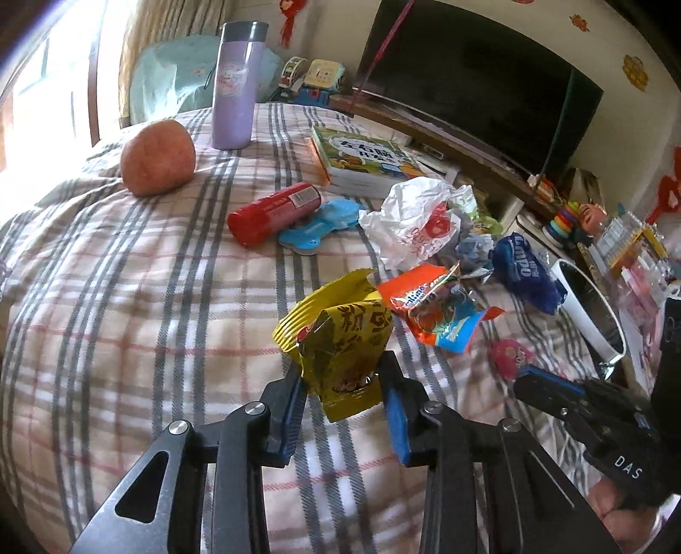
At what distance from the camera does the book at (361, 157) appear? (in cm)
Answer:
approx. 31.7 cm
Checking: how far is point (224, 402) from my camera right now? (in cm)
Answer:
approx. 12.3 cm
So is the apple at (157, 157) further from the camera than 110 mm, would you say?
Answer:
yep
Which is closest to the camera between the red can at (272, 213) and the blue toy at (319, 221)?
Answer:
the red can
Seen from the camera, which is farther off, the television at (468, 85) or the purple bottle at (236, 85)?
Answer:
the television
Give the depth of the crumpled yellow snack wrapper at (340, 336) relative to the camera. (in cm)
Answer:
approx. 9.6 cm
